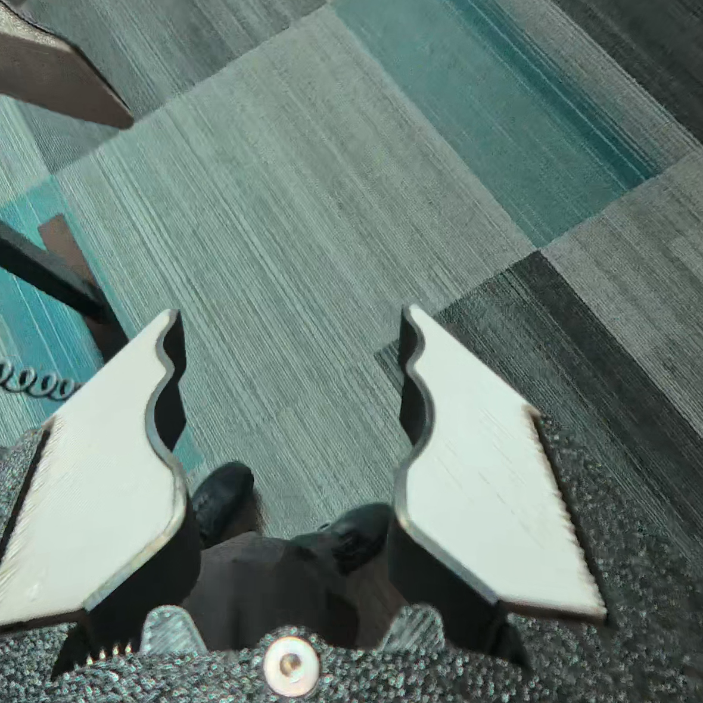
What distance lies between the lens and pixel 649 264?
1.167 m

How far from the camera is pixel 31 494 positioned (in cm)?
7.0

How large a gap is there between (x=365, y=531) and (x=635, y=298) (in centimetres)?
78.3

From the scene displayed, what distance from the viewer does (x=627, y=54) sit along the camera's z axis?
1308mm

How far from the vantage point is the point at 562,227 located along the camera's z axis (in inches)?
46.96

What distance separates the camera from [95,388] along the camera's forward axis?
94 millimetres

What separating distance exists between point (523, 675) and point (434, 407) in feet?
0.165

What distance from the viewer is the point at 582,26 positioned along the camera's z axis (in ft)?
4.373

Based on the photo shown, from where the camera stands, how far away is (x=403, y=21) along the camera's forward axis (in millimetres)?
1353

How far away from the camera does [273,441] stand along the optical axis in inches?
42.11

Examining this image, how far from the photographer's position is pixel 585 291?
1153mm

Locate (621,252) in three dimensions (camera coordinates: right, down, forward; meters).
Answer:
(0.596, -0.220, 1.175)

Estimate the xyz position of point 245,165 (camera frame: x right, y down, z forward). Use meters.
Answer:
(-0.292, -0.488, 1.252)

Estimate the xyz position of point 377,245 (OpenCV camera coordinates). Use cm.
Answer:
(5.0, -25.3, 118.9)
